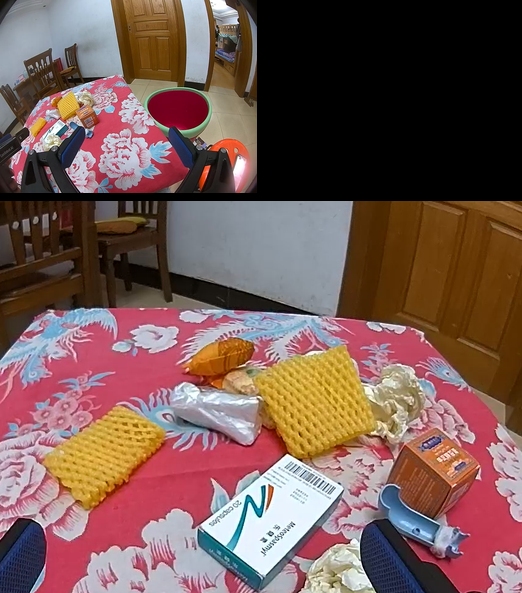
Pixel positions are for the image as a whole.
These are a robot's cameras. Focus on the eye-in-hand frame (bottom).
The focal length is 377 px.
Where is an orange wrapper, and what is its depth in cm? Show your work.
Pixel: (221, 356)
Opposite edges: (188, 373), (251, 342)
Size in the image = sqrt((251 - 188)^2 + (373 - 342)^2) = 70 px
Actual size ≈ 6.3 cm
Distance from the camera = focal length * actual size / size in the image = 377 * 6.3 / 70 = 33.9 cm
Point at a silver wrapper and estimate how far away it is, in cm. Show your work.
Pixel: (215, 411)
Opposite edges: (169, 404), (261, 423)
Size in the image = sqrt((261 - 169)^2 + (423 - 404)^2) = 94 px
Actual size ≈ 7.4 cm
Distance from the camera = focal length * actual size / size in the image = 377 * 7.4 / 94 = 29.7 cm
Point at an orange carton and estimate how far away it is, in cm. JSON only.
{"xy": [435, 472], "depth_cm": 21.2}
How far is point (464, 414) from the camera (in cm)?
33.9
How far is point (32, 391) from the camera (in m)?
0.349
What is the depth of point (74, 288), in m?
1.180
